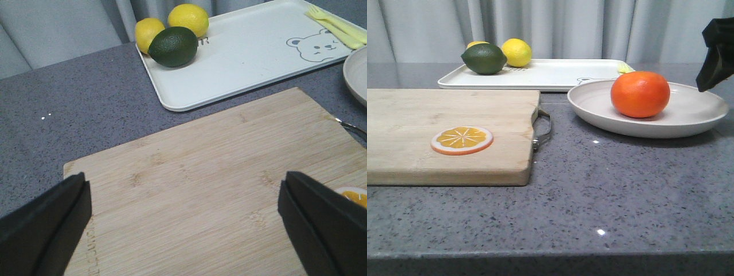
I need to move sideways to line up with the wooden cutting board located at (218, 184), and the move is 4 cm right.
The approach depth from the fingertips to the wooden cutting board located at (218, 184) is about 16 cm.
